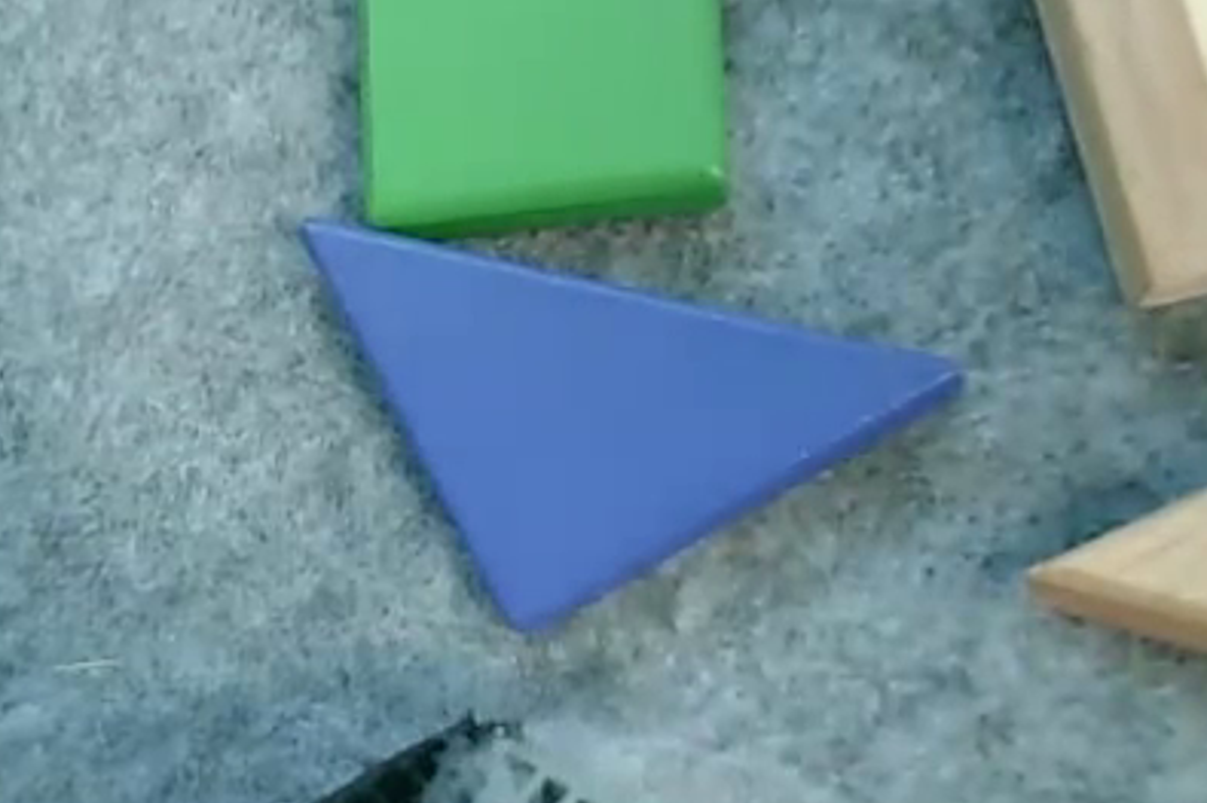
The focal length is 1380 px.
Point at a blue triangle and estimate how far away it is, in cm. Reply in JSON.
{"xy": [594, 425], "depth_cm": 12.7}
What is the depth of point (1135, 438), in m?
0.126
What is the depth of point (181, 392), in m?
0.144
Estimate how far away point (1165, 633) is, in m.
0.119
